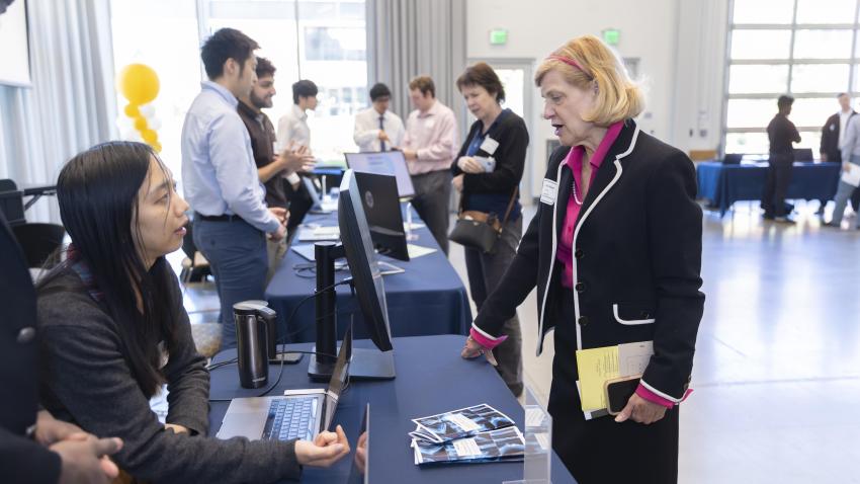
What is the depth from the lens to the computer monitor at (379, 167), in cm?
361.9
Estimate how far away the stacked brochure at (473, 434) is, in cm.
106.2
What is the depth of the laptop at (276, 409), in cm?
115.7
